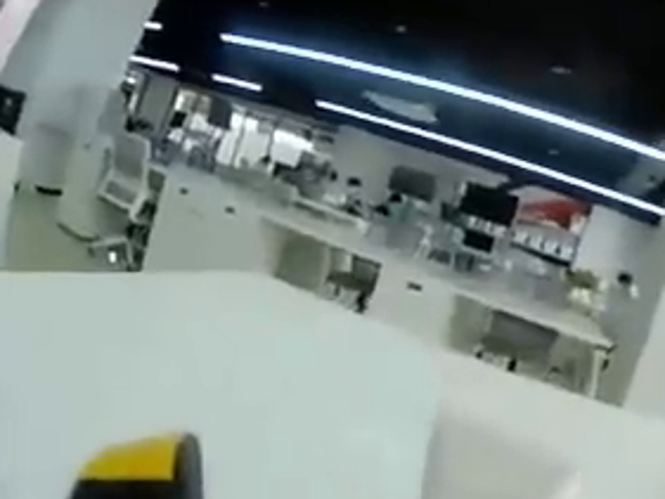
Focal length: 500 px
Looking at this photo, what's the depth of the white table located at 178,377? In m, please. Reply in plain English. Maybe 0.54 metres.
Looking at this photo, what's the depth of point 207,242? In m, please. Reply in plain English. Maybe 3.02 metres.
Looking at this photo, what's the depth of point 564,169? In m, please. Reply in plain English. Maybe 4.14 metres.
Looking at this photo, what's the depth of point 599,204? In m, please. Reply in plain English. Maybe 4.20 metres.
